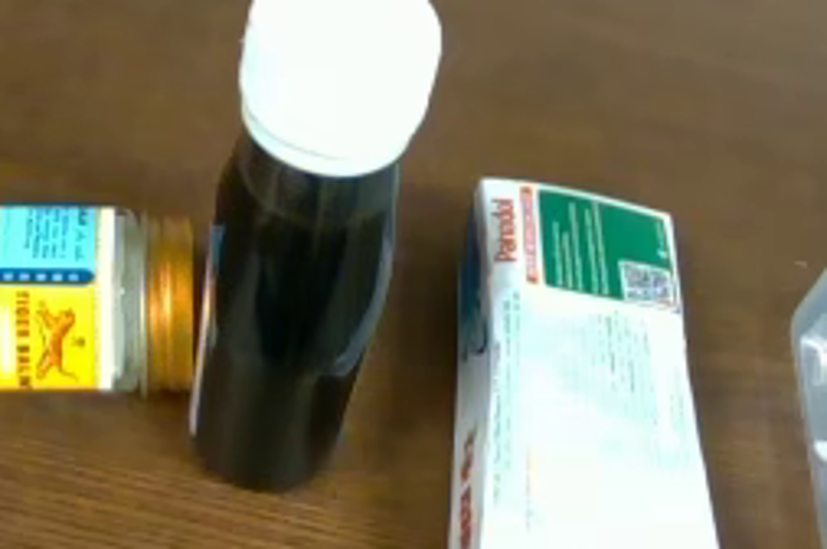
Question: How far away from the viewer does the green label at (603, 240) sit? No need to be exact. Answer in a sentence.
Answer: The estimated depth of the green label at (603, 240) from the camera is 26 centimetres.

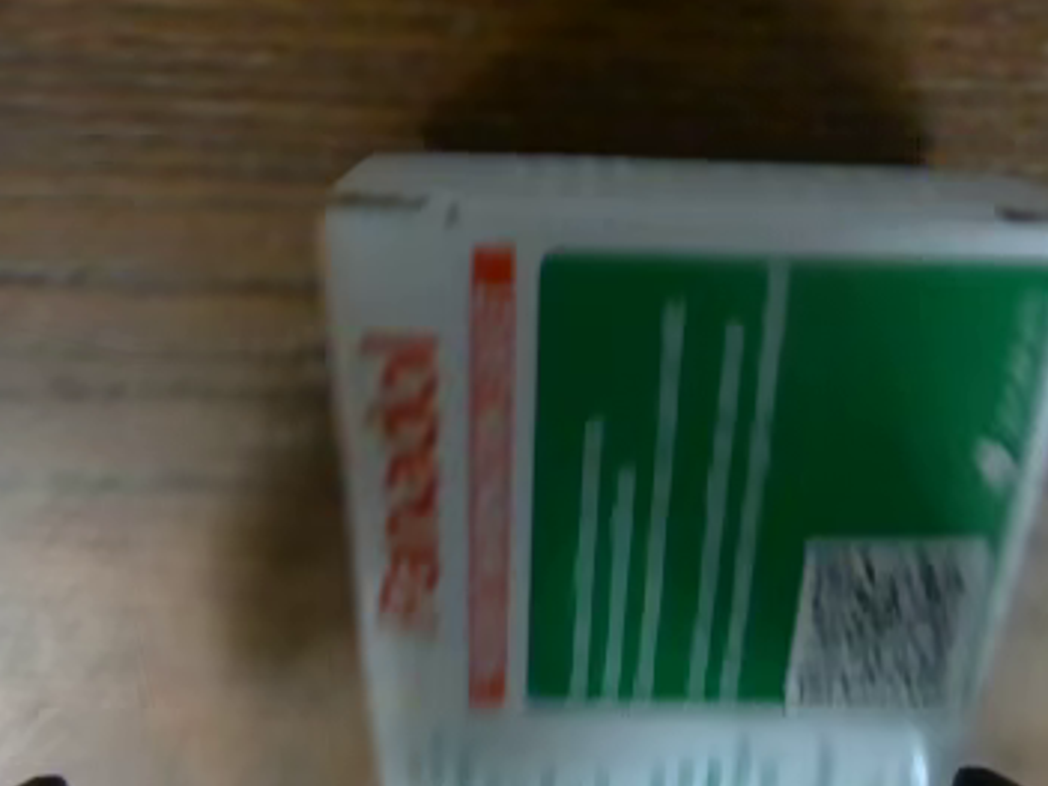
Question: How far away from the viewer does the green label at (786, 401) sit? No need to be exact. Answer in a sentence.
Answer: The estimated depth of the green label at (786, 401) from the camera is 6 centimetres.

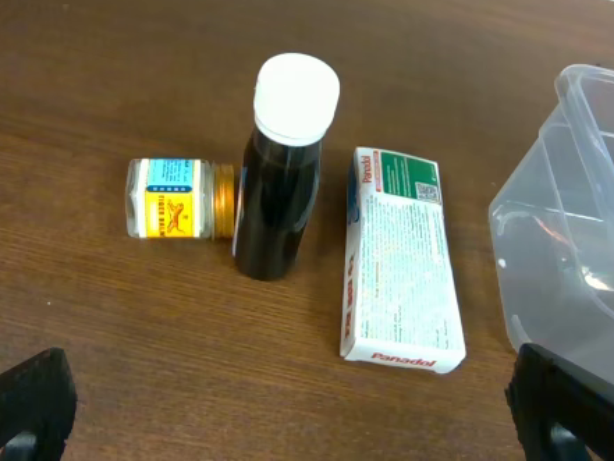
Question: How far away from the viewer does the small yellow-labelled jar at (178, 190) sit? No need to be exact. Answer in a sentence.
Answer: The estimated depth of the small yellow-labelled jar at (178, 190) from the camera is 21 centimetres.

